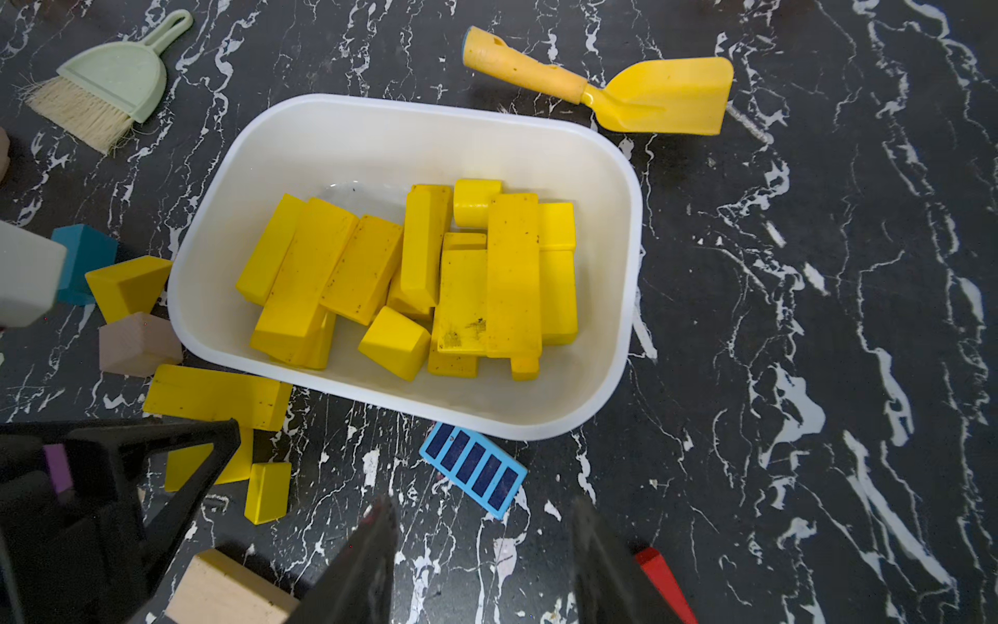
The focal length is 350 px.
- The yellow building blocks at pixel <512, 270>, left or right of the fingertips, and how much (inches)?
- 0.6 inches right
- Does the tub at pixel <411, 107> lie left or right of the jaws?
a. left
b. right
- a. left
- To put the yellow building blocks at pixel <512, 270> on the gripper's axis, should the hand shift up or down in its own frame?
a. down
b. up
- b. up
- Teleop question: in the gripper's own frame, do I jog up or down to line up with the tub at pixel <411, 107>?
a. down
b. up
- b. up
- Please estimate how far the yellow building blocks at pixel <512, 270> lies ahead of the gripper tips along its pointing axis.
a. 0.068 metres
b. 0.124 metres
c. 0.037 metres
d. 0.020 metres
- b. 0.124 metres
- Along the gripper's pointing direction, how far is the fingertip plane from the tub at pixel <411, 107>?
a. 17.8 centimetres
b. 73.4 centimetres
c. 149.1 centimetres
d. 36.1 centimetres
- a. 17.8 centimetres
